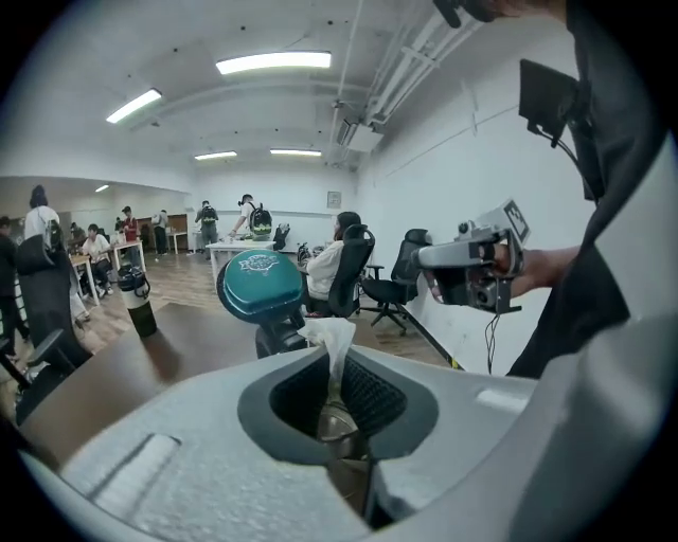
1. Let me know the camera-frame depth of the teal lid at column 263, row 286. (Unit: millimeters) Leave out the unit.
155
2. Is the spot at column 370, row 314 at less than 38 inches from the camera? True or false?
false
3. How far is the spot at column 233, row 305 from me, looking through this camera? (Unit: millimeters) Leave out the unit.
137
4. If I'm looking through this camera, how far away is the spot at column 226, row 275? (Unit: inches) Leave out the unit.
5.7
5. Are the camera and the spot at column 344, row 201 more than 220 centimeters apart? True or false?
true
